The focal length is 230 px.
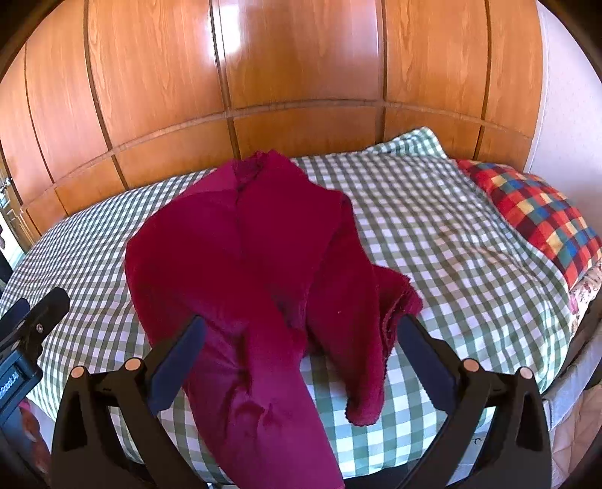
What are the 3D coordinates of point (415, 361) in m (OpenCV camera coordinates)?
(0.050, 0.045, 0.083)

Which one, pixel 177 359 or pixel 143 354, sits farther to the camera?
pixel 143 354

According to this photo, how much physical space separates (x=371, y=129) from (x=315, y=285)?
1.538 feet

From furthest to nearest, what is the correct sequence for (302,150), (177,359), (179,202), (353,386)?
(302,150), (179,202), (353,386), (177,359)

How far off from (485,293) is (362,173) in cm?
32.0

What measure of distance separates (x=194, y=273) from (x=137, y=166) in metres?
0.518

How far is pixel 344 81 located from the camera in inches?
15.75

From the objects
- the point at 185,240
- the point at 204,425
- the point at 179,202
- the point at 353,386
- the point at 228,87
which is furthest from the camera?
the point at 228,87

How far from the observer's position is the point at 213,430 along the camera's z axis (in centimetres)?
11.6

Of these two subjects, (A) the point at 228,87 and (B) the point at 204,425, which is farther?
(A) the point at 228,87

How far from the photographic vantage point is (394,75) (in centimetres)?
38.6

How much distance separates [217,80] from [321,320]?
49.1 cm

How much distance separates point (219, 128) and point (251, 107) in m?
0.088

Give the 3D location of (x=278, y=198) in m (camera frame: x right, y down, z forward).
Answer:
(-0.023, -0.074, 0.300)

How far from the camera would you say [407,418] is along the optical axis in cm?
15.3

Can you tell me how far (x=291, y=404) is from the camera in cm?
13.6

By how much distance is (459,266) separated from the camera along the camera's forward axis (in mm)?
266

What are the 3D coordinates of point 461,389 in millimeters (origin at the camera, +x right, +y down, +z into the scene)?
(55, 44, 55)

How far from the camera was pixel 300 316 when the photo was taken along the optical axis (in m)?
0.192

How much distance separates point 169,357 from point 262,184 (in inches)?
11.63

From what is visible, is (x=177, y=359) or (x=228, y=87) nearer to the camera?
(x=177, y=359)

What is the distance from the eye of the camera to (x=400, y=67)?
0.369 meters

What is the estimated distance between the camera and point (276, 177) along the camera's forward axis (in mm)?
345
